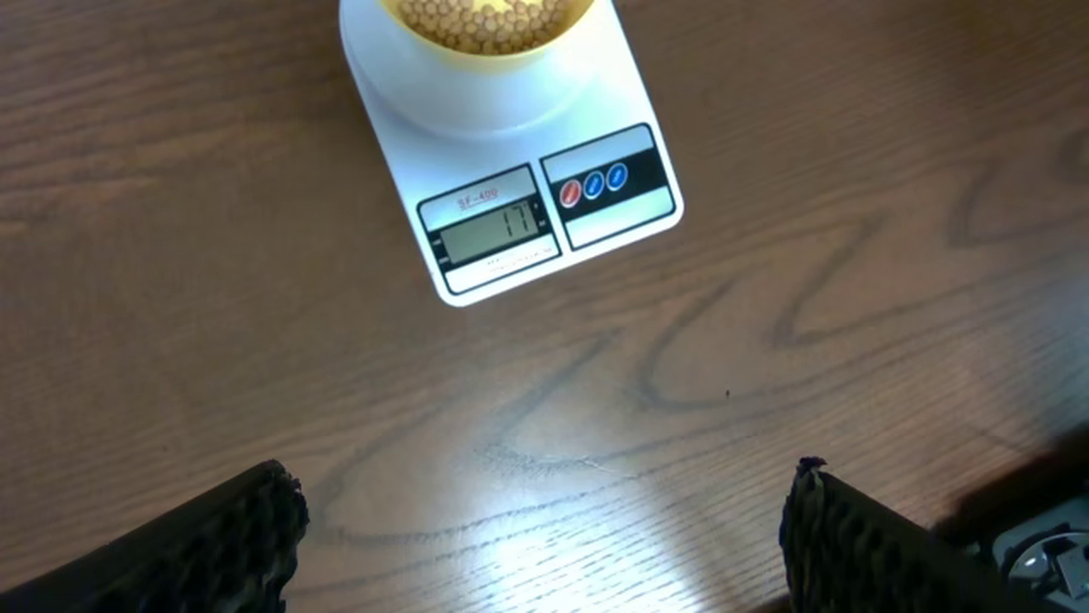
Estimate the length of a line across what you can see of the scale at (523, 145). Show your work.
Physical span ≈ 15.0 cm
Edges: (387, 160), (635, 65)
Apparent span = sqrt((635 - 387)^2 + (160 - 65)^2) = 266 px
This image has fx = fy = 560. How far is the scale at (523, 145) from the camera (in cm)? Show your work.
Depth = focal length * physical span / apparent span = 560 * 15.0 / 266 = 31.6 cm
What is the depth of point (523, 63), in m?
0.268
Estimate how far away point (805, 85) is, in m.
0.350
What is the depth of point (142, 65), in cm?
30.9
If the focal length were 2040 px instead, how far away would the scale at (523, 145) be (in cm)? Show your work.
Depth = focal length * physical span / apparent span = 2040 * 15.0 / 266 = 115.0 cm
